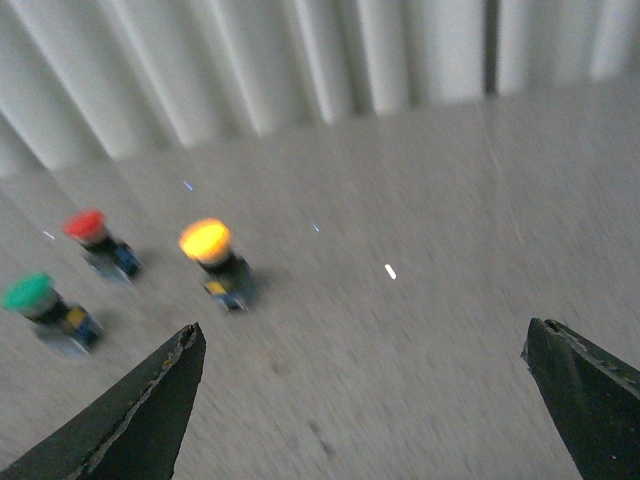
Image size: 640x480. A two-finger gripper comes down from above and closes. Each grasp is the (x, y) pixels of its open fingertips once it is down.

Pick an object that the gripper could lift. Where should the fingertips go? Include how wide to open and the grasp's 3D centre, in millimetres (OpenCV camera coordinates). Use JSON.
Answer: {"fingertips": [[187, 282], [250, 250]], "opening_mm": 58, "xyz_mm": [-84, 18, 335]}

